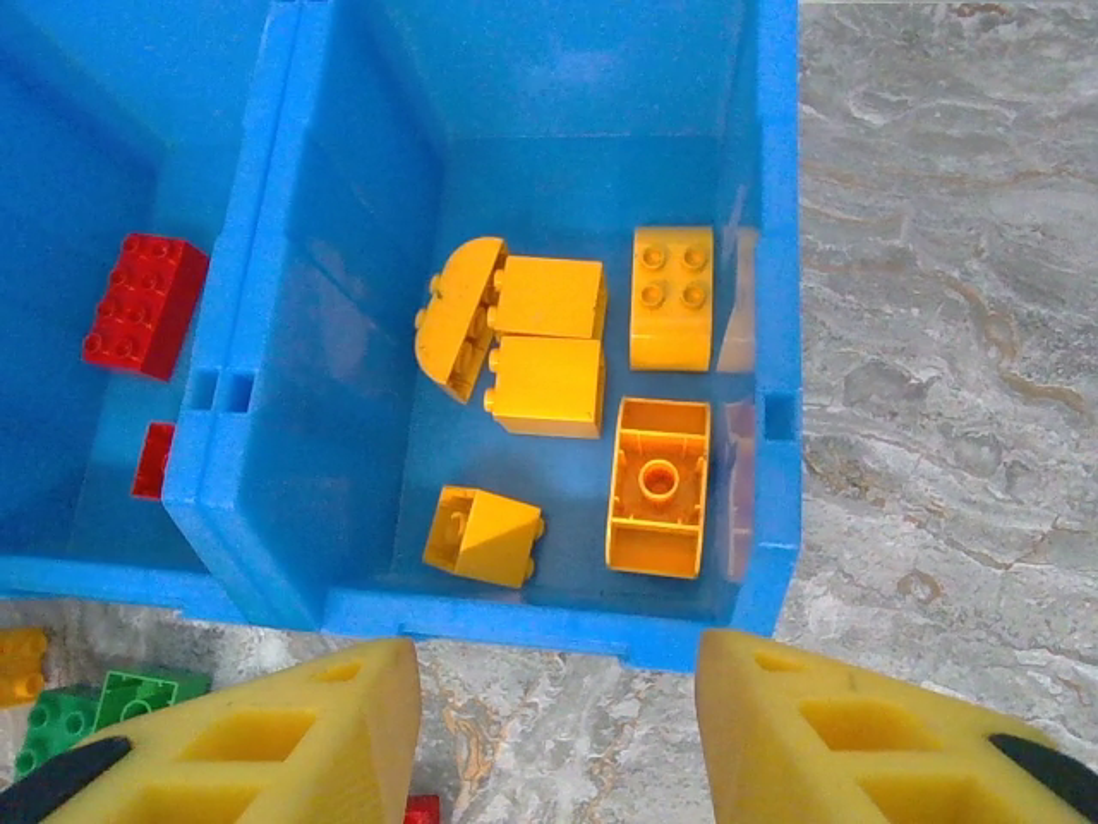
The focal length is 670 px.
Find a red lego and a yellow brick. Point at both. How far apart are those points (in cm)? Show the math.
Red lego: at (146, 308), depth ≈ 30.1 cm
Yellow brick: at (551, 378), depth ≈ 25.0 cm
Difference in the image plane ≈ 18.7 cm
Depth difference = 30.1 - 25.0 = 5.1 cm
Straight-line distance = sqrt(difference in the image plane^2 + depth difference^2) = sqrt(18.7^2 + 5.1^2) = 19.4 cm
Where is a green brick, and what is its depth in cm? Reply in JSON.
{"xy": [131, 694], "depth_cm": 25.9}
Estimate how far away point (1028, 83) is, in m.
0.290
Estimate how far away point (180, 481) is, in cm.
17.7
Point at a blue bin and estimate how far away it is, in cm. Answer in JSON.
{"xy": [405, 129], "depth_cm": 26.8}
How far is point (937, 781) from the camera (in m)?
0.058
